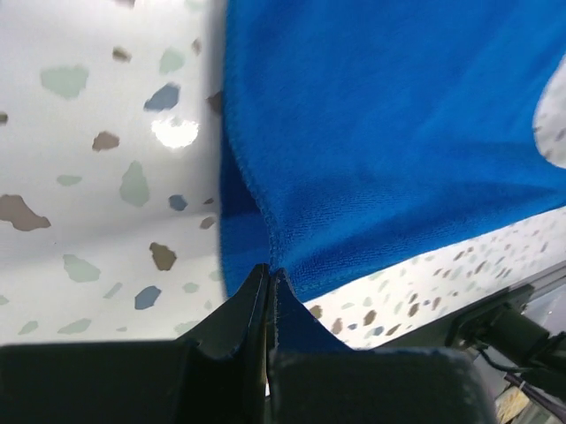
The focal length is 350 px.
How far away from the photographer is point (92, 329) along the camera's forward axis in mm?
175

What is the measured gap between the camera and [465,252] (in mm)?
367

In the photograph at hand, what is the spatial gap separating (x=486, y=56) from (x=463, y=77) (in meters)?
0.03

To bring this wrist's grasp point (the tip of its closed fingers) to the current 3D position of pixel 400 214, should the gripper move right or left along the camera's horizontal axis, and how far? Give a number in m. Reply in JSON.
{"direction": "right", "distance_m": 0.080}

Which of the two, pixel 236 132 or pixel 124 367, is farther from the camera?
pixel 236 132

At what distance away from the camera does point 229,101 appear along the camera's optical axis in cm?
15.6

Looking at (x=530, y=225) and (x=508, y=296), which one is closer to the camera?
(x=530, y=225)

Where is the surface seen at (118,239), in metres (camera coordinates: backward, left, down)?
(-0.161, 0.080, 0.012)

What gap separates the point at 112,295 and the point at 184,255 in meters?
0.04

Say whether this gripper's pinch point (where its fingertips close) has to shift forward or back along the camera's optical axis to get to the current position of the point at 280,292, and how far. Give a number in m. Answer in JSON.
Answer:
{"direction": "back", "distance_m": 0.040}

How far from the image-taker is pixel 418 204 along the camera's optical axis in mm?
231

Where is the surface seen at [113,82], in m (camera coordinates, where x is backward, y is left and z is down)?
(-0.131, 0.067, -0.051)

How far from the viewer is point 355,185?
0.657 ft

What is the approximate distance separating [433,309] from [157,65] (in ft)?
1.23

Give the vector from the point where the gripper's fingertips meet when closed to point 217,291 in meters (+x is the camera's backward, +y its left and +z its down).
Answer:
(-0.060, 0.035, 0.022)

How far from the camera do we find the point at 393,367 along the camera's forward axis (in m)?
0.03

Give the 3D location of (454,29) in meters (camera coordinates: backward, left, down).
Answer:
(-0.204, -0.099, -0.111)

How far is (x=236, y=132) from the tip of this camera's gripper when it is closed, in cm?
6.7

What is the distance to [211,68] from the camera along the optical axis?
0.15 meters

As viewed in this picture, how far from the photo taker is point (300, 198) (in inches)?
6.91

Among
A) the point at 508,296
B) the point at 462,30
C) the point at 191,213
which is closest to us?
the point at 191,213

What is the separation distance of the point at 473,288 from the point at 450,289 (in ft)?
0.20

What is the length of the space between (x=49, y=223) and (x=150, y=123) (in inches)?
2.32

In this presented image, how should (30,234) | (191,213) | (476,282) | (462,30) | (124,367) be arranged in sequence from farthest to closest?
1. (476,282)
2. (462,30)
3. (191,213)
4. (30,234)
5. (124,367)

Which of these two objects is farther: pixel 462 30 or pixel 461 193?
pixel 461 193

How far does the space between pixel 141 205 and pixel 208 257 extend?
1.96 inches

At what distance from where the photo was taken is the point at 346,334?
0.31m
